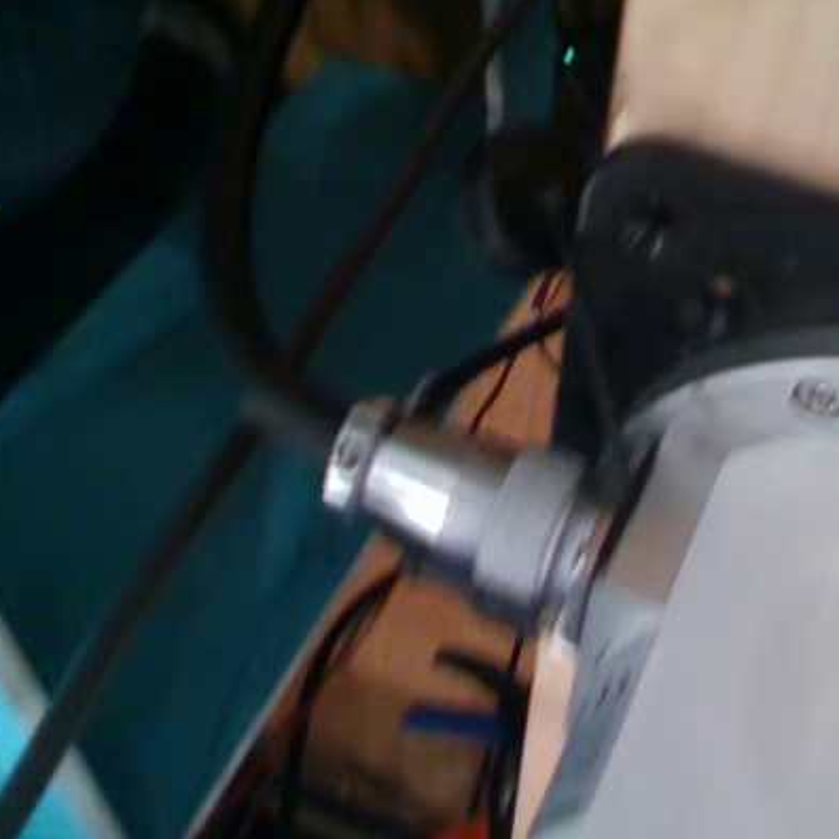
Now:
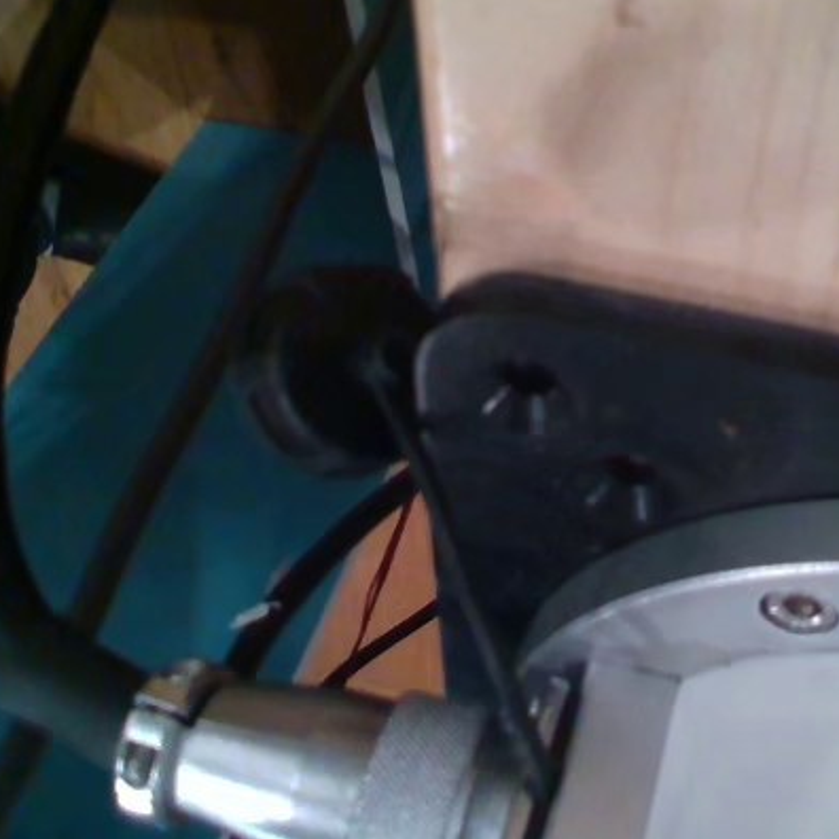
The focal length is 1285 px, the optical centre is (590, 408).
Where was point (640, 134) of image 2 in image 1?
[764, 45]
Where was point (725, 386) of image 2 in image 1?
[793, 229]
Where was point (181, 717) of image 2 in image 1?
[382, 427]
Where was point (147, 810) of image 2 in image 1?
[347, 492]
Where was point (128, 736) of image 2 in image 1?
[344, 434]
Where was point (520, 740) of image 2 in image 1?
[611, 476]
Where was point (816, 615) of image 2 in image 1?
[831, 401]
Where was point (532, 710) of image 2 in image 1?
[627, 454]
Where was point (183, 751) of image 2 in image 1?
[377, 455]
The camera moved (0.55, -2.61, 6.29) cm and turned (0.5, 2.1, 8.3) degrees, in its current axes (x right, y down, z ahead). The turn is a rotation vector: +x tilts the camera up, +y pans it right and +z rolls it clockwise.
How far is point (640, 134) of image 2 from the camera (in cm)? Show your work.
Match in image 1: (764, 45)
Lens distortion: small
Without the rotation = (764, 45) rotated by (-0.5, -2.1, -8.3) degrees = (663, 41)
Parallax in y = 41 - 134 = -93 px
Pixels from centre = 41 - 408 = -367 px
Depth = (focal length * move down - pixels from centre * move ahead) / parallax = (1285 * (-2.61) - (-367) * 6.29) / (-93) = (-3353.85 - (-2308.43)) / (-93) = -1045.42 / (-93) = 11.2 cm
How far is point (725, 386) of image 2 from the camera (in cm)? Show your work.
Match in image 1: (793, 229)
Lens distortion: small
Without the rotation = (793, 229) rotated by (-0.5, -2.1, -8.3) degrees = (718, 217)
Parallax in y = 217 - 386 = -169 px
Pixels from centre = 217 - 408 = -191 px
Depth = (focal length * move down - pixels from centre * move ahead) / parallax = (1285 * (-2.61) - (-191) * 6.29) / (-169) = (-3353.85 - (-1201.39)) / (-169) = -2152.46 / (-169) = 12.7 cm
